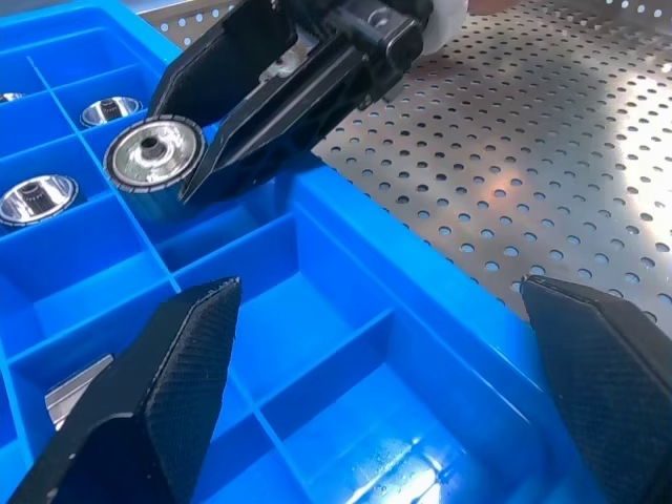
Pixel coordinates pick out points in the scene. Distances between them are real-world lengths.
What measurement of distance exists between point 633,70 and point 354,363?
36.9 centimetres

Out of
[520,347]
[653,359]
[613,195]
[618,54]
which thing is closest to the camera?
[653,359]

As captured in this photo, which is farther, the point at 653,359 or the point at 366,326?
the point at 366,326

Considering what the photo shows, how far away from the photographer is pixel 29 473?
5.4 cm

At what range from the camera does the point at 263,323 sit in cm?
16.4

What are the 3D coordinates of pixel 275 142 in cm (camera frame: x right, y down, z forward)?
(-2.0, -3.6, 13.4)

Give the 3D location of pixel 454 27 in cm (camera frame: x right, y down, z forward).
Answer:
(4.2, -8.1, 14.7)

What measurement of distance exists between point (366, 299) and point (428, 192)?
0.390 feet

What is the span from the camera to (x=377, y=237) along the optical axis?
129 mm

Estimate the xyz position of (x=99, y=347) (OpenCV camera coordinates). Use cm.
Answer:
(-7.9, 3.1, 13.5)

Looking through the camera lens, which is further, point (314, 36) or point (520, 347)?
point (314, 36)

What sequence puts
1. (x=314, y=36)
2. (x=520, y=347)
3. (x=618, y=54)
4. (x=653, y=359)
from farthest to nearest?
(x=618, y=54)
(x=314, y=36)
(x=520, y=347)
(x=653, y=359)

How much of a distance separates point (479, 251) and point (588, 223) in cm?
6.8

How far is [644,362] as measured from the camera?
0.064m

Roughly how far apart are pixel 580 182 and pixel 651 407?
21.9cm

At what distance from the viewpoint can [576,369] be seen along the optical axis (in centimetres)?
7.9

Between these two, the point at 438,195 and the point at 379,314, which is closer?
the point at 379,314

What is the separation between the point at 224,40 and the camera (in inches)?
6.33

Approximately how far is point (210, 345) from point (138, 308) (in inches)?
2.63

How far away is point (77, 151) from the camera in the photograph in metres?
0.194

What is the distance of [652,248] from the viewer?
0.689 feet

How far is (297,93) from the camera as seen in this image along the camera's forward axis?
0.135m

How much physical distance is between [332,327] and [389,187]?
0.371ft
